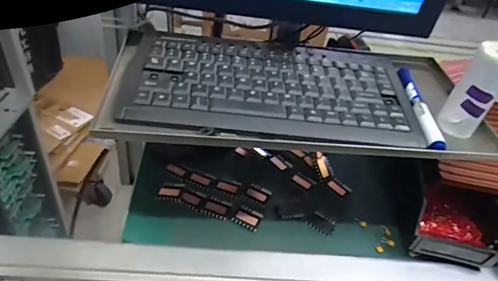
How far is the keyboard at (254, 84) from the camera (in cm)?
40.5
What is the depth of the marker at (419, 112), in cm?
41.6
